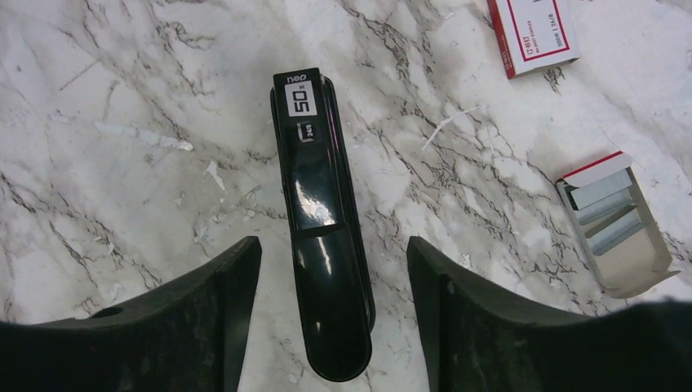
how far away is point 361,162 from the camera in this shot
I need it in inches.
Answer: I'd estimate 8.3 in.
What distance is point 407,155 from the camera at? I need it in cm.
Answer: The depth is 21.0 cm.
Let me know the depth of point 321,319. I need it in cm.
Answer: I'd estimate 14.4 cm.
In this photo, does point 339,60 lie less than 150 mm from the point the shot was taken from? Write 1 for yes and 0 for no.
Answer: 0
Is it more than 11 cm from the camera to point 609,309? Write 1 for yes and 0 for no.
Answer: 1
